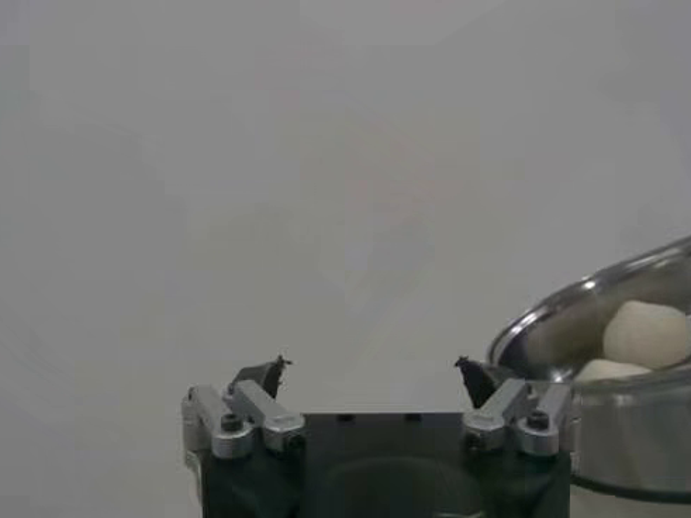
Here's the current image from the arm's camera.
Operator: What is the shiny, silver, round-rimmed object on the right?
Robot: It is a metal container that looks like a pot or bowl.
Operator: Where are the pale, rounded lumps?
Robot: They are inside the shiny metal container.
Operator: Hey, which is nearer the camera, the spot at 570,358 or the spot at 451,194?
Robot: Between the spot at 451,194 and the spot at 570,358, the nearer to the camera turns out to be the spot at 570,358.
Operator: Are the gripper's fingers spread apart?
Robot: Yes, they are apart.
